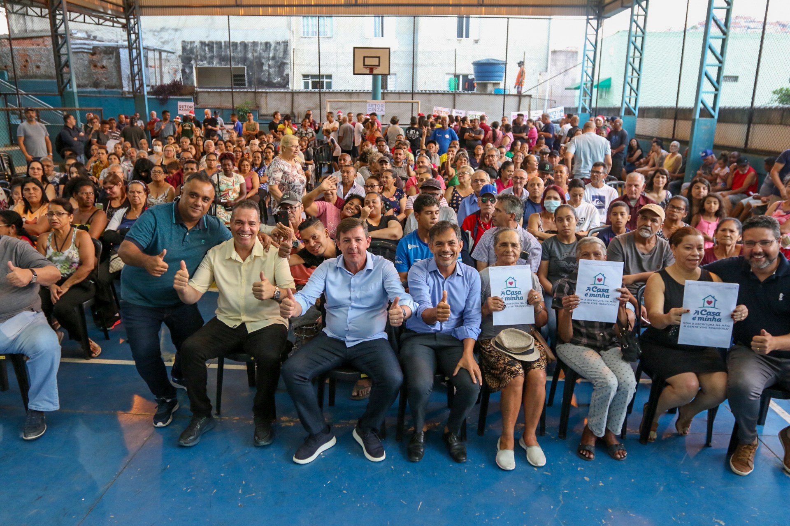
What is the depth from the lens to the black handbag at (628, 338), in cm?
312.9
